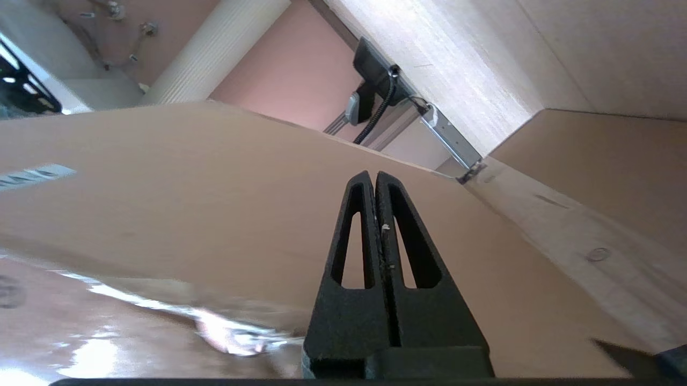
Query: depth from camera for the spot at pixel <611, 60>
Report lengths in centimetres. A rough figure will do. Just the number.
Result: 24
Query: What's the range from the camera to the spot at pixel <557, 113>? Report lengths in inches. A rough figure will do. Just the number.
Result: 14
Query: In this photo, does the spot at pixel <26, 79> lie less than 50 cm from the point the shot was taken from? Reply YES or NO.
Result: NO.
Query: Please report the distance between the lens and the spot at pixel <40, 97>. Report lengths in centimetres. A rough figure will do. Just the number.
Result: 94
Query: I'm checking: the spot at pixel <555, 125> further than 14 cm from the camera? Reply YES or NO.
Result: YES.
